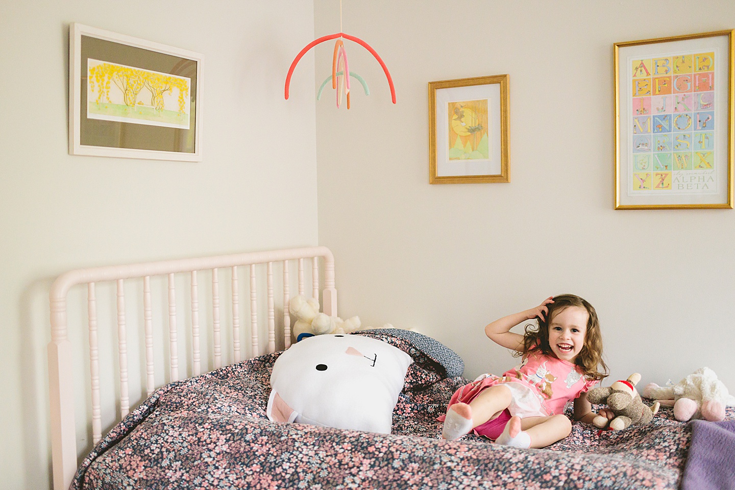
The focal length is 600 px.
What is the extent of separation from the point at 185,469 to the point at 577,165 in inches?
61.5

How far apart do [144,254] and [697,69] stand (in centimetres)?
181

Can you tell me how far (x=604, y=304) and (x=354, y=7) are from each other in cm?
151

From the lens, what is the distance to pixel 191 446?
1438 mm

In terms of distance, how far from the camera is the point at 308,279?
8.36 feet

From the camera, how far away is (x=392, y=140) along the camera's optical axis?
242cm

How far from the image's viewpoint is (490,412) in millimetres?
1601

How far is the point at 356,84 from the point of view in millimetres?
2492

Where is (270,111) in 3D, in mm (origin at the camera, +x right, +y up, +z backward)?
(-373, 514, -2320)

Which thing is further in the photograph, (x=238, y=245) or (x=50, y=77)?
(x=238, y=245)

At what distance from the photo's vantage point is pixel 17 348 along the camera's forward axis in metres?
1.53

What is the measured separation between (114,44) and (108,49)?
25 mm

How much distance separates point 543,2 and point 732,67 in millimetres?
646

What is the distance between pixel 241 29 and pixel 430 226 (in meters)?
1.02

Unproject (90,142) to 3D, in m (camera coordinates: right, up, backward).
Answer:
(-0.77, 0.29, -1.67)

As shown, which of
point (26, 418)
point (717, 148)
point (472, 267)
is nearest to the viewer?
point (26, 418)

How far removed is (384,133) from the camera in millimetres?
2436

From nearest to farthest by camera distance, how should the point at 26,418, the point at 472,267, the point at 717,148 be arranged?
1. the point at 26,418
2. the point at 717,148
3. the point at 472,267

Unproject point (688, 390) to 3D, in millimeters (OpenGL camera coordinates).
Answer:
(944, -429, -1771)

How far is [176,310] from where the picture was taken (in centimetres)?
194

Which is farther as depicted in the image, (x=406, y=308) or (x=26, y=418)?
(x=406, y=308)

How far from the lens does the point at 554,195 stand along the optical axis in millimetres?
2137
